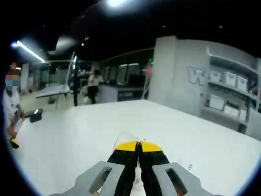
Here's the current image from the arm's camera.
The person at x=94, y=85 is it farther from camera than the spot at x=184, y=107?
Yes

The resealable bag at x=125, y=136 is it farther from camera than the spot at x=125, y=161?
Yes

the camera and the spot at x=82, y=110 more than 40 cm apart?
Yes

